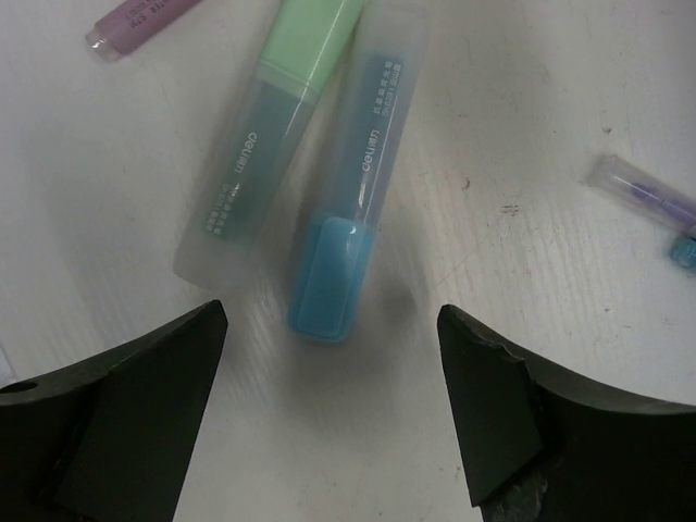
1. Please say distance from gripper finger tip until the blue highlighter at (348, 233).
Distance from the fingertips to the blue highlighter at (348, 233): 2.9 cm.
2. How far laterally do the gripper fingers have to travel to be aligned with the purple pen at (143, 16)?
To be in line with the purple pen at (143, 16), the fingertips should slide 6.2 cm to the left.
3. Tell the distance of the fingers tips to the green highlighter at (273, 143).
Right now, the green highlighter at (273, 143) is 6.1 cm from the gripper tips.
